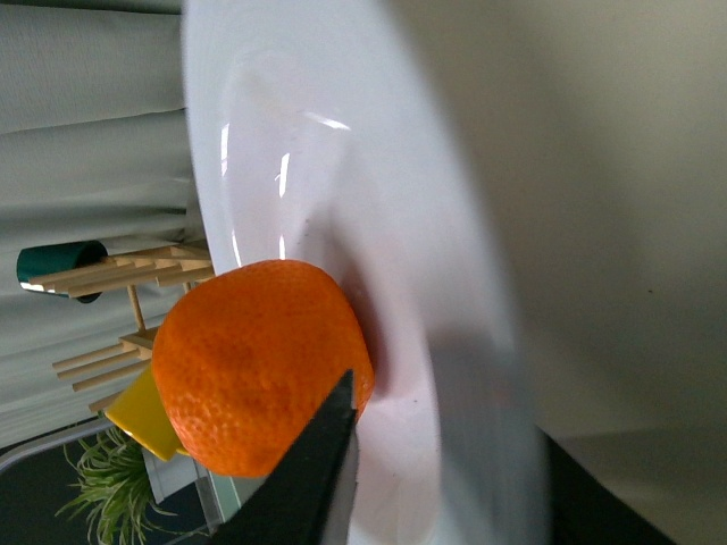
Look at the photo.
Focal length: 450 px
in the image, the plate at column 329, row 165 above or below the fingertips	above
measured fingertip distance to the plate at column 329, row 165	75 mm
